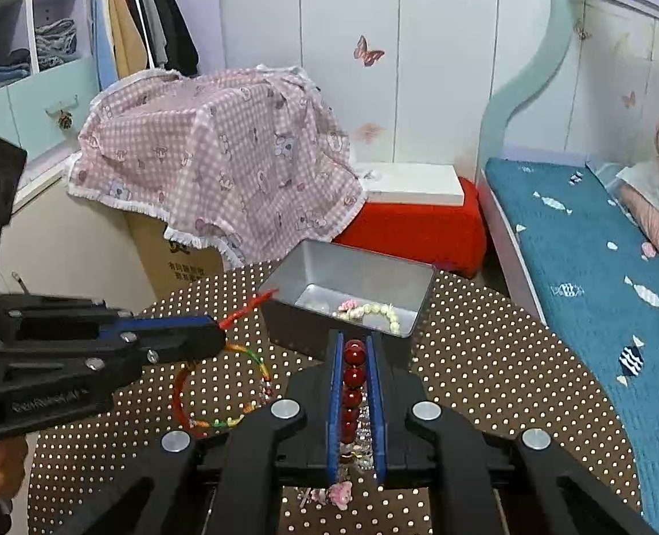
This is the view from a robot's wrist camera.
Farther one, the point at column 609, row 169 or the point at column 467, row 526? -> point at column 609, row 169
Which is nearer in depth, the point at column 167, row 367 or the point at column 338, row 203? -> point at column 167, row 367
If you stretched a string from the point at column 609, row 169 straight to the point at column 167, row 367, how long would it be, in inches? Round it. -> 68
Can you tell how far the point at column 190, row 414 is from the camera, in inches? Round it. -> 11
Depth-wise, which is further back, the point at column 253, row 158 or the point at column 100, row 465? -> point at column 253, row 158
